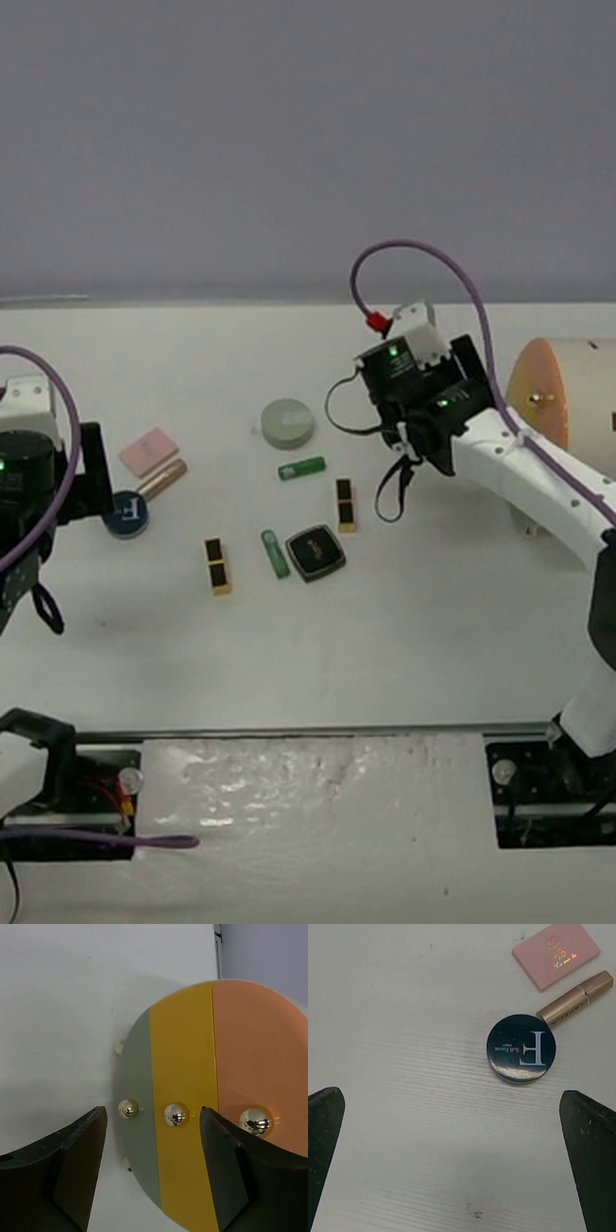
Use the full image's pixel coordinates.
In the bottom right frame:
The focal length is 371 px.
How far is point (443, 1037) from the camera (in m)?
0.37
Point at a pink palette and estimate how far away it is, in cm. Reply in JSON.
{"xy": [556, 950], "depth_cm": 36.9}
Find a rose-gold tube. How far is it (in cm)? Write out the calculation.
Location: (574, 998)
Opposite edges: (543, 1020), (611, 976)
Apparent size = sqrt((611 - 543)^2 + (1020 - 976)^2) = 81 px
Physical size: about 7.8 cm
Distance = focal length * physical size / apparent size = 371 * 7.8 / 81 = 35.7 cm
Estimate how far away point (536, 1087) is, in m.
0.35
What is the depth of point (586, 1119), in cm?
12.0
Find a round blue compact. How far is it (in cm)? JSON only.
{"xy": [520, 1049], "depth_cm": 33.4}
